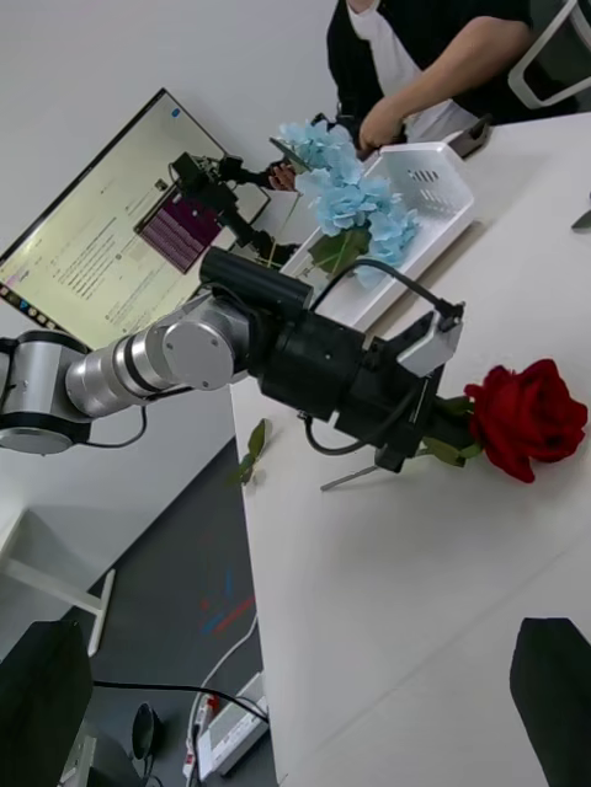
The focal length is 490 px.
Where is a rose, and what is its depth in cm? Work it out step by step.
Position in the image: (526, 418)
Edge pixels: (493, 367), (556, 461)
Size in pixels = sqrt((556 - 493)**2 + (461 - 367)**2) = 113 px
True size ~ 8.9 cm
Depth = focal length * true size / size in pixels = 490 * 8.9 / 113 = 38.6 cm
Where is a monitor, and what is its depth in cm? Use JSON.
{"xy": [111, 234], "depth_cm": 198.1}
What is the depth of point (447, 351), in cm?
34.7
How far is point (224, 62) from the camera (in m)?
2.17
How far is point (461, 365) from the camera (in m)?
0.54
